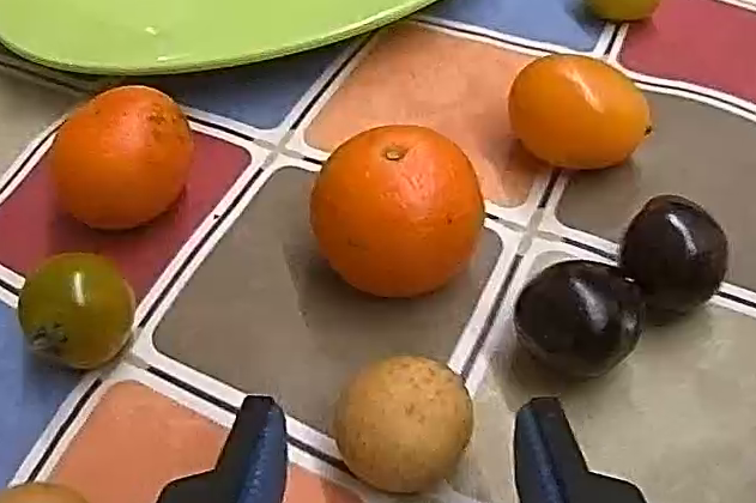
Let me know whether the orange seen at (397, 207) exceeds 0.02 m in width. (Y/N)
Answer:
Y
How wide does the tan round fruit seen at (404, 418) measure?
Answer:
About 0.025 m
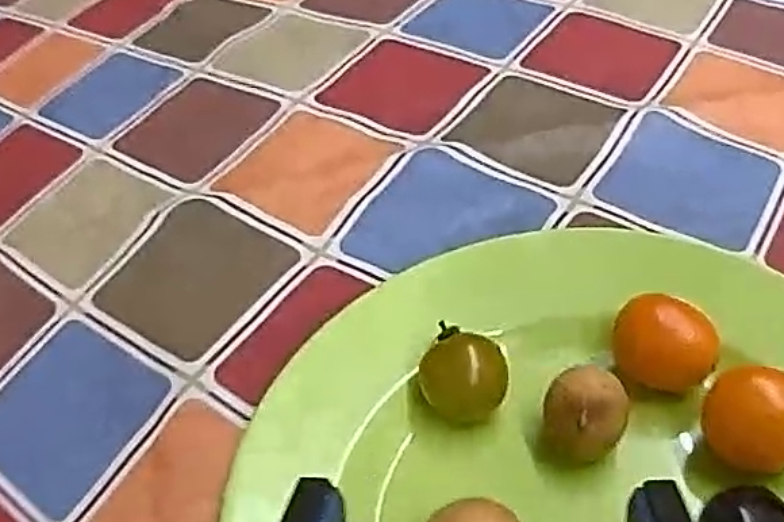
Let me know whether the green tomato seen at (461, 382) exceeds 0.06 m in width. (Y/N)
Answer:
N
